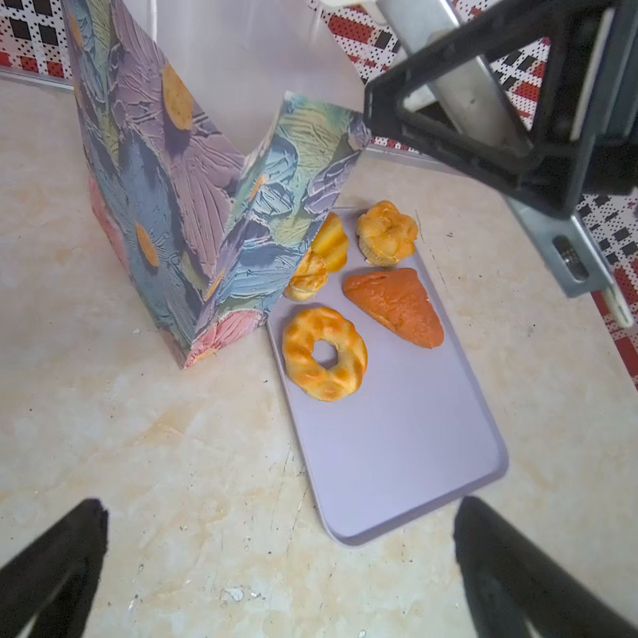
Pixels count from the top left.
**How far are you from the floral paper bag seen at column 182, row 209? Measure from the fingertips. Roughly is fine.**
17 cm

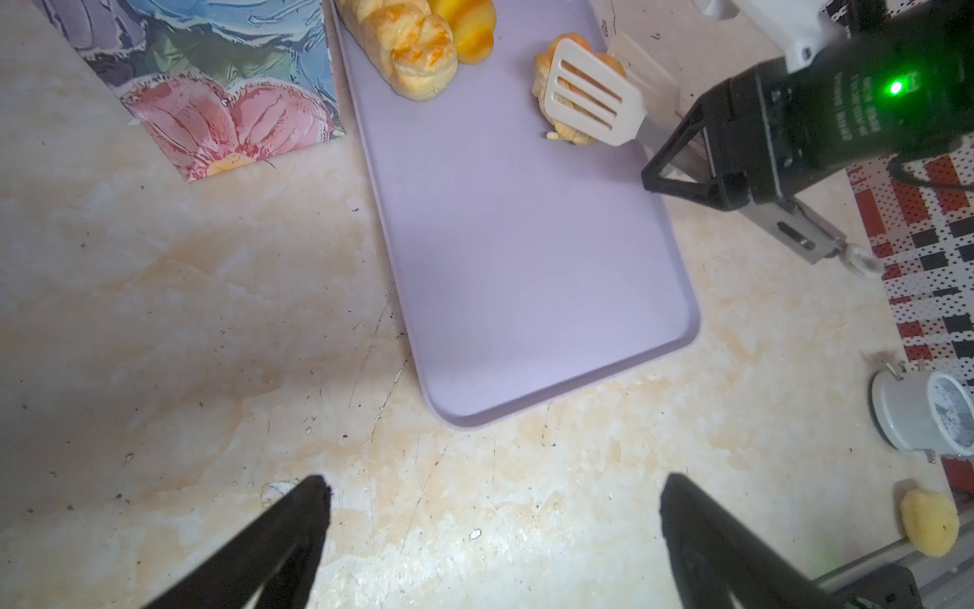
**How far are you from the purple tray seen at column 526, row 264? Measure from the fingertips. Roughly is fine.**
21 cm

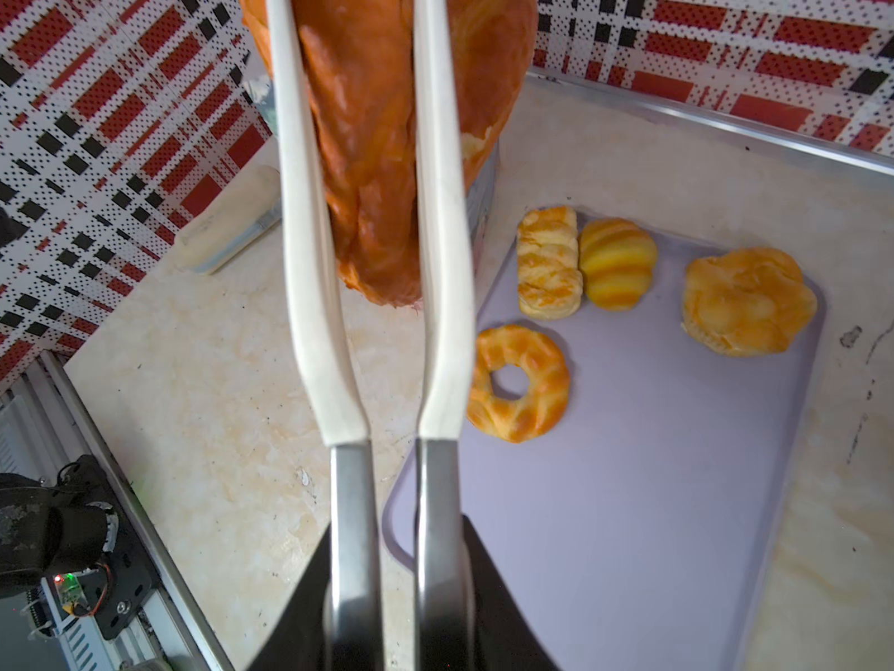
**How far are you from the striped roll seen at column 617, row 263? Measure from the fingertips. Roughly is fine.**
34 cm

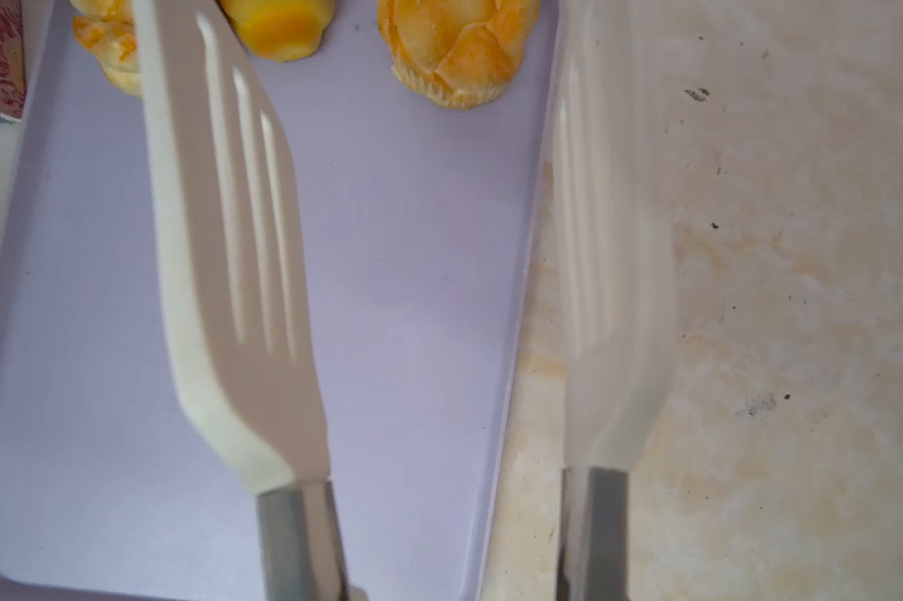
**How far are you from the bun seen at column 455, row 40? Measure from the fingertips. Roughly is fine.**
23 cm

